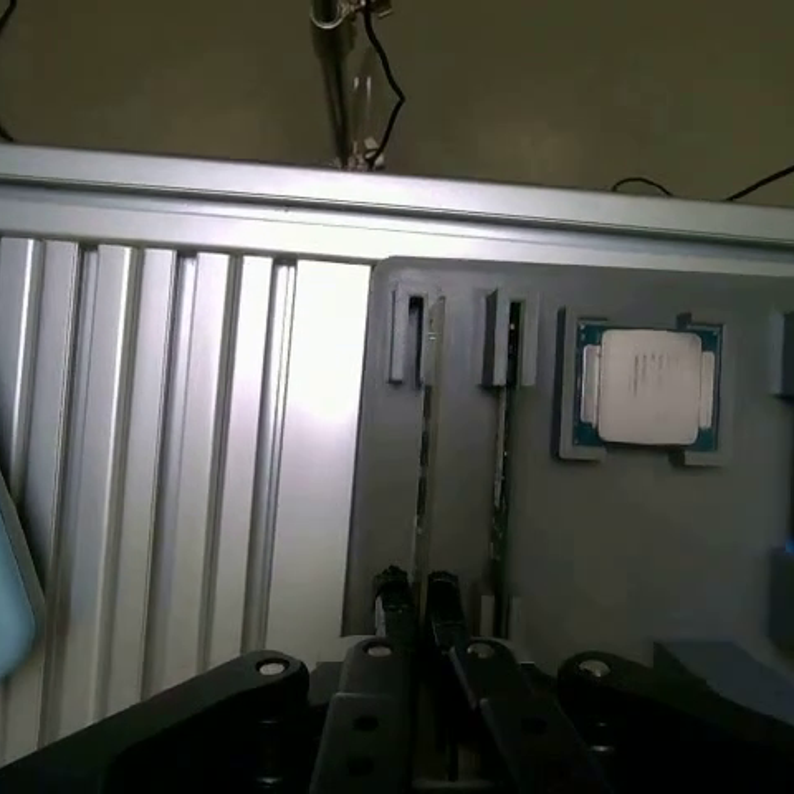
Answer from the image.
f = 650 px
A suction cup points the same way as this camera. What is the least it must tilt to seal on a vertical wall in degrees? 87
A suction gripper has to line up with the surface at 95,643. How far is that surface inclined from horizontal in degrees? 0
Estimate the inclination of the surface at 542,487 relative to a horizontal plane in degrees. 1
